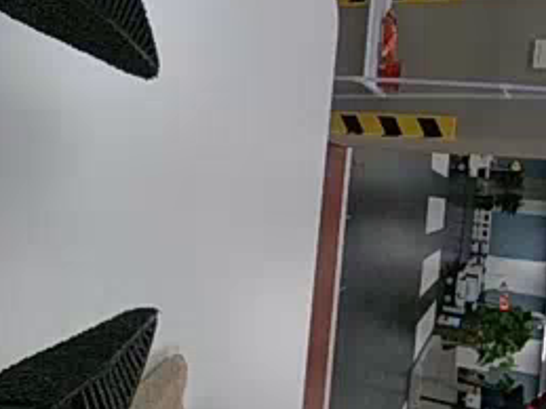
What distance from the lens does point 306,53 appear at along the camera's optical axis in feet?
1.74

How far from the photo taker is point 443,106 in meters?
1.98

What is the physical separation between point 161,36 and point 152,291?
0.18 metres

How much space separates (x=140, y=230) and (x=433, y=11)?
2.09 m

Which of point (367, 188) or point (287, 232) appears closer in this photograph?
point (287, 232)

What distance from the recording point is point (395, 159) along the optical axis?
4.36 m

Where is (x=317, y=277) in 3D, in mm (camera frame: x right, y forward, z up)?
(278, 2794, -444)

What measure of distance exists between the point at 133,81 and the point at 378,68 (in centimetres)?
178.4

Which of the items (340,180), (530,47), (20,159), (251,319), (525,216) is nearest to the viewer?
(20,159)

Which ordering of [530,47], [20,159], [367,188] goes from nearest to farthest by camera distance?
[20,159] < [530,47] < [367,188]

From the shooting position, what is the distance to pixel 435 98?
1.99 meters

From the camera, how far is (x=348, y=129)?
2.21 meters

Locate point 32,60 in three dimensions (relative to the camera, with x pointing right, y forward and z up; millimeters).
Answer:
(-124, 255, 76)

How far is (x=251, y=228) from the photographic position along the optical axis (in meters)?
0.46

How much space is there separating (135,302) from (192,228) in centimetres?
7.4

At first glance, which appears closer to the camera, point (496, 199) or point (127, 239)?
point (127, 239)

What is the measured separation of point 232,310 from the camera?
0.45m

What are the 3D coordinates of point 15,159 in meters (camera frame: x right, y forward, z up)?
(-0.130, 0.253, 0.023)

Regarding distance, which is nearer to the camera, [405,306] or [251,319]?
[251,319]

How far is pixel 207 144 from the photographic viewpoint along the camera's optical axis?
0.39 meters

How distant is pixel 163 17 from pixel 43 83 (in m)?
0.10

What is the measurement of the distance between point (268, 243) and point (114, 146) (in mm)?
226

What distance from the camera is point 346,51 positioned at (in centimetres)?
216.4
